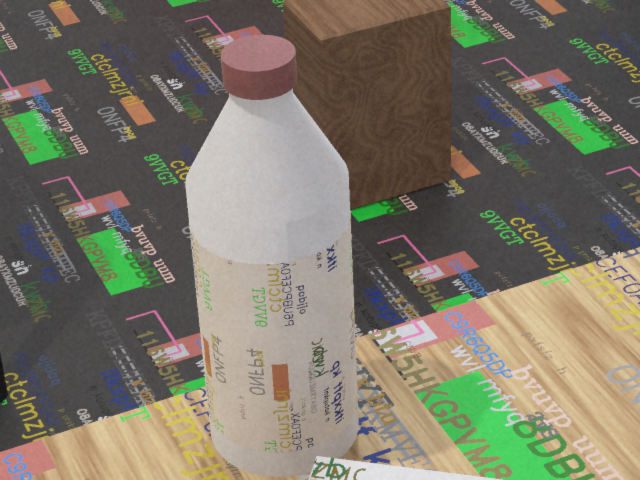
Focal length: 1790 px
Q: What's the depth to the bottle at <273, 271>?
A: ~73.6 centimetres
Q: How far is the point at <338, 168> from where the picture was taken?
A: ~74.2 centimetres
Q: Of the two, the point at <180, 213> and the point at <240, 89>, which one is farther back?
A: The point at <180, 213>
Q: From this vantage point, how far off is the point at <531, 43>?
A: ~241.0 centimetres
Q: What's the z-distance of the point at <357, 171> from the camera?
A: ~207.1 centimetres
Q: Compute the depth of the point at <331, 381> in camera coordinates.
A: ~78.2 centimetres
Q: Taking depth into account, what's the distance between the bottle at <273, 271> and the point at <338, 168>?
A: ~5.1 centimetres
